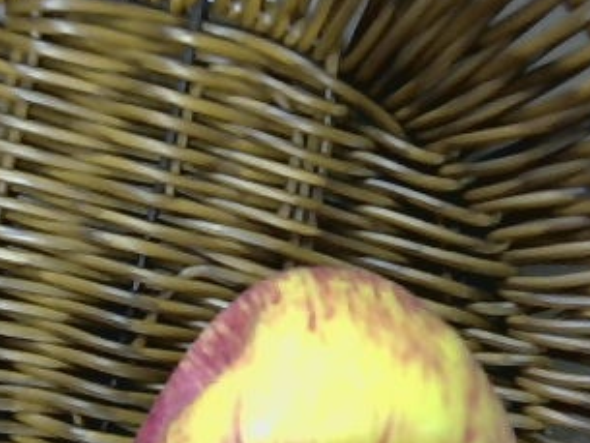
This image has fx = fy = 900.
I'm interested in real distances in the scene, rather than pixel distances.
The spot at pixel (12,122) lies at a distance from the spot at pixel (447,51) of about 3 in.
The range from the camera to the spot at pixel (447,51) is 7 in.
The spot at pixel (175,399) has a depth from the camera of 5 in.
